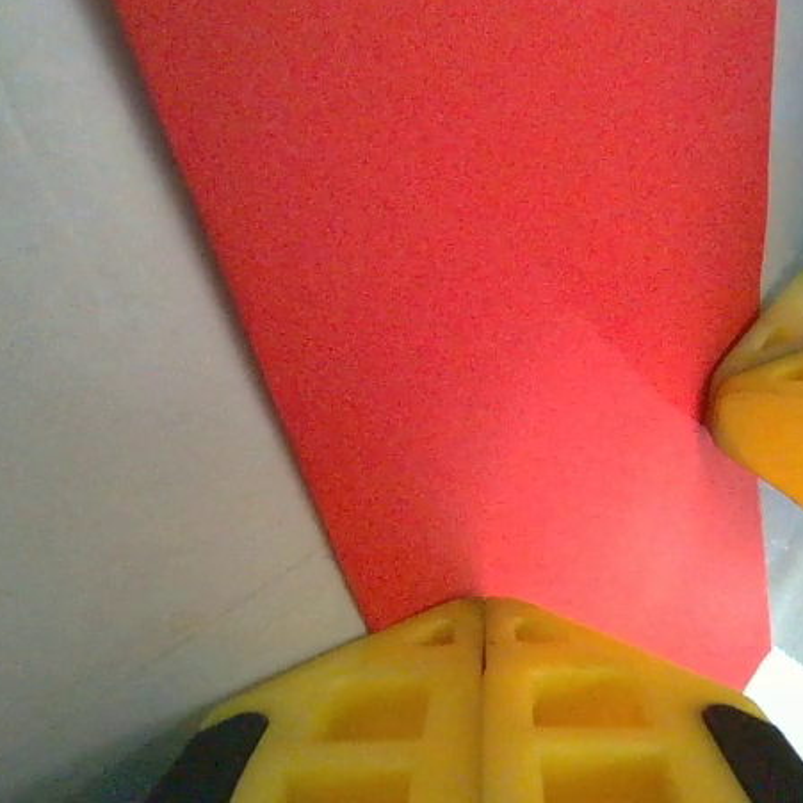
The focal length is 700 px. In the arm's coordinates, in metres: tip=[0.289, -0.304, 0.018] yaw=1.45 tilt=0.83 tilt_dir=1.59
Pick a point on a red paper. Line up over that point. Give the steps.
Red paper: at (474, 170)
Where the gripper would land: (474, 628)
Error right in the image ≈ 0.000 m
Error up in the image ≈ 0.059 m
Image right, in the arm's axes = (cos(yaw), sin(yaw)) = (cos(1.45), sin(1.45)) = (0.121, 0.993)
Image up, in the arm's axes = (-sin(yaw), cos(yaw)) = (-0.993, 0.121)
Move = error right × image right + error up × image up = 0.000 × (0.121, 0.993) + 0.059 × (-0.993, 0.121) = (-0.059, 0.007) m
Goal = tip + move = (0.289, -0.304) + (-0.059, 0.007) = (0.230, -0.297) m
Length of the move = √((-0.059)² + 0.007²) = 0.059 m
Lined up to begin with (within 0.02 m)? 0.059 ≥ 0.02, so no
